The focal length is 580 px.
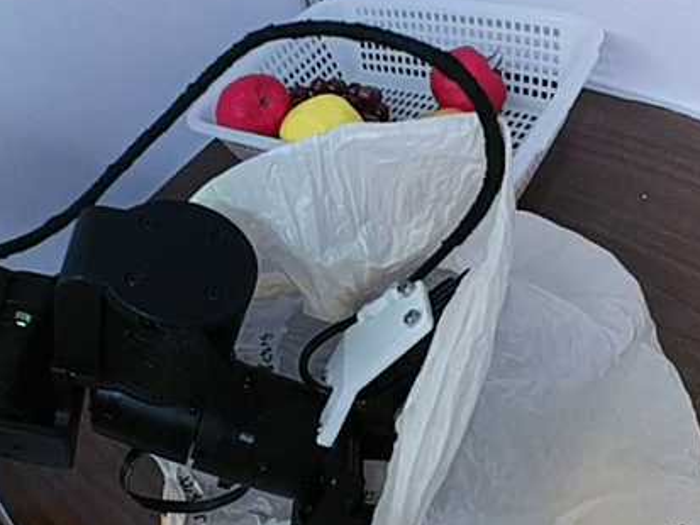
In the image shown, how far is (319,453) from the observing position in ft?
0.799

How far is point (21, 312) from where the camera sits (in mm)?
223

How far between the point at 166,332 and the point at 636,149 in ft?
1.566

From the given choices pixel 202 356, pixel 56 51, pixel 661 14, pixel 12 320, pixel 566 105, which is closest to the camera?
pixel 202 356

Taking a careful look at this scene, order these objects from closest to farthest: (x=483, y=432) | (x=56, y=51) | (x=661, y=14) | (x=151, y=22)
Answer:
(x=483, y=432) < (x=661, y=14) < (x=56, y=51) < (x=151, y=22)

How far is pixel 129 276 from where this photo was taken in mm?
186

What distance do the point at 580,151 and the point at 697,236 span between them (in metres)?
0.147

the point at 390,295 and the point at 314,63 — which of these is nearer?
the point at 390,295

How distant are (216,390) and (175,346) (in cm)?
3.8

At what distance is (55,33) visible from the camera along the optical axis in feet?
1.814

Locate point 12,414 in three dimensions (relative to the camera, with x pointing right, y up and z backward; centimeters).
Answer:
(-14.2, -6.2, -20.7)

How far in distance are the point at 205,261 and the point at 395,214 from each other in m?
0.076

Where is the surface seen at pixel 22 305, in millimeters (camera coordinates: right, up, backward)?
(-145, -18, -226)

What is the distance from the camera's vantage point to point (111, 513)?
0.409m

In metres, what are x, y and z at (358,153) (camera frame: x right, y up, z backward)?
(0.003, 0.042, -0.217)

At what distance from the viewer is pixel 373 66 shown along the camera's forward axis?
66.4cm

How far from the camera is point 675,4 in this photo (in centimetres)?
46.1

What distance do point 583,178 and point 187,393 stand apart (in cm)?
41.3

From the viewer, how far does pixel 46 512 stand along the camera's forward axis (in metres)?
0.424

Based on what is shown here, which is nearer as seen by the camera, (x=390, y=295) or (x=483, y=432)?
(x=390, y=295)

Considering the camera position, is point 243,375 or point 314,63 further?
point 314,63

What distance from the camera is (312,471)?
24.3cm

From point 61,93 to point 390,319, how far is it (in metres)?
0.543
